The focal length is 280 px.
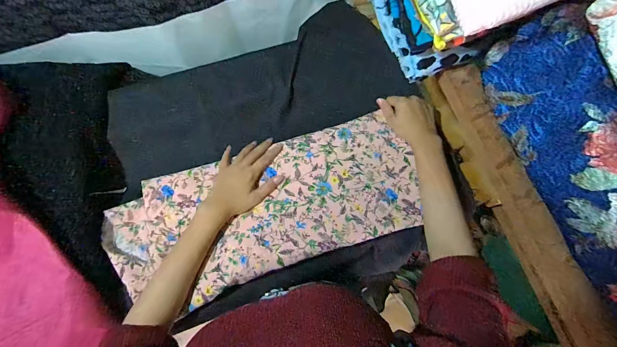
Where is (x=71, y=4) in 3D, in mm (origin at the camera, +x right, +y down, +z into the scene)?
(-482, -344, 570)

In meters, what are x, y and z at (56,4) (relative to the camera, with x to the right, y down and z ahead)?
(-0.511, -0.343, 0.568)

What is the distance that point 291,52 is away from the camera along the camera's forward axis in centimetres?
56.5

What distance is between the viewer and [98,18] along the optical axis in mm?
609

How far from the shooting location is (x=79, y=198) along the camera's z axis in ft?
1.527

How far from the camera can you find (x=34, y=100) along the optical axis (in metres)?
0.544

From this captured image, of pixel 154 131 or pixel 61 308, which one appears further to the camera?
pixel 154 131

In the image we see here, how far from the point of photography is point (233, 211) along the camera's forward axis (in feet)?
1.492

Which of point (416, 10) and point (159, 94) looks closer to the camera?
point (416, 10)

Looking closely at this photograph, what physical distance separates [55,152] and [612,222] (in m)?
0.720

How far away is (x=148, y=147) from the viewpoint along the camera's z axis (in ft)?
1.798

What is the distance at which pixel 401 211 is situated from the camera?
0.465 meters

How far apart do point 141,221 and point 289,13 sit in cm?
62.3

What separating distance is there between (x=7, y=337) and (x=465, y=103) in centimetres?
66.2

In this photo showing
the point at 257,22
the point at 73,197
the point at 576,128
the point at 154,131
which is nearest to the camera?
the point at 576,128

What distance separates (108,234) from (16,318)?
144 mm

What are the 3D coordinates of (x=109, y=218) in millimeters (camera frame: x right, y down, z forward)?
(-337, 76, 472)

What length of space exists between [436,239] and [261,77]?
44.4cm

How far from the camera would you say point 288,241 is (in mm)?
428

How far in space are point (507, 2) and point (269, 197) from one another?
15.01 inches

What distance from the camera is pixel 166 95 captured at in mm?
560

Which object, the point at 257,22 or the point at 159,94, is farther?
the point at 257,22

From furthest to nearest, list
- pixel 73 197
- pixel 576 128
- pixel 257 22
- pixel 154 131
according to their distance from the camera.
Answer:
1. pixel 257 22
2. pixel 154 131
3. pixel 73 197
4. pixel 576 128
